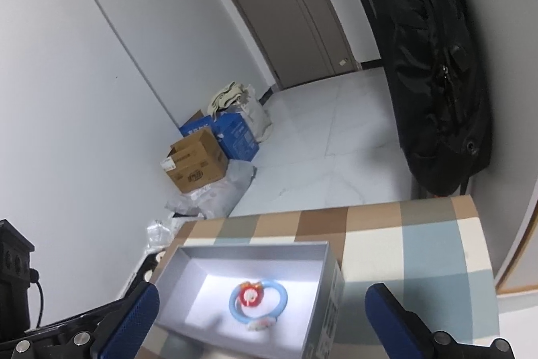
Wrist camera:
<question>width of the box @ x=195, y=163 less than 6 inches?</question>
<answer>No</answer>
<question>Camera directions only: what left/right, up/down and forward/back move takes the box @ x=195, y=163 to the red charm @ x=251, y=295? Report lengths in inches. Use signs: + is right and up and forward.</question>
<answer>[12.3, -12.7, -35.0]</answer>
